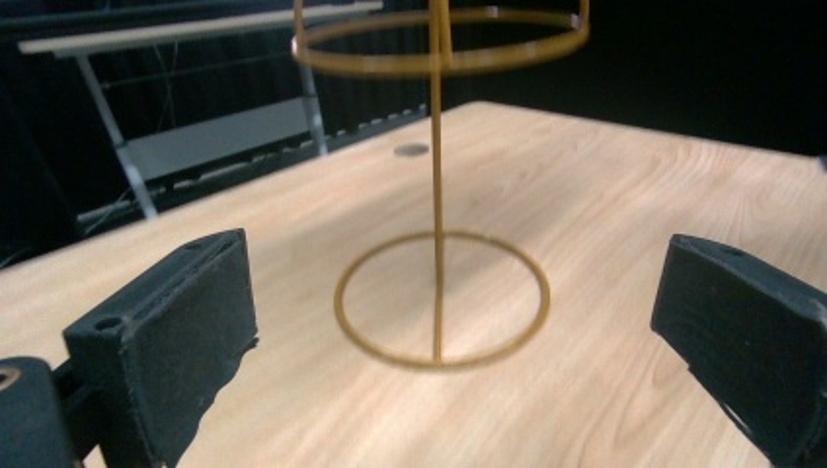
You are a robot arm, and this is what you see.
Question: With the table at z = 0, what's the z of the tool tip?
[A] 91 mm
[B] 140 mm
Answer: [B] 140 mm

